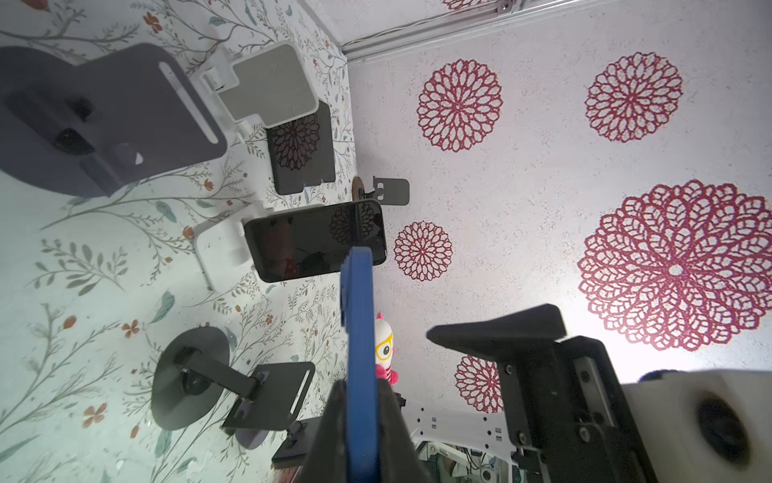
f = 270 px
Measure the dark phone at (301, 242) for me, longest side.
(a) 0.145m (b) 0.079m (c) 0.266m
(a)
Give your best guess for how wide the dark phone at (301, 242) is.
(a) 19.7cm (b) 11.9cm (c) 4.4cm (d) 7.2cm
(d)
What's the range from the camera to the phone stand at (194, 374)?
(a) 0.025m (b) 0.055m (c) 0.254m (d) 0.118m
(c)
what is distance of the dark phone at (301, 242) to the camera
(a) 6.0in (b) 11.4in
(b)
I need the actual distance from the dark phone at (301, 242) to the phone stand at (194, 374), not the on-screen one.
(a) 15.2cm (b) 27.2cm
(a)
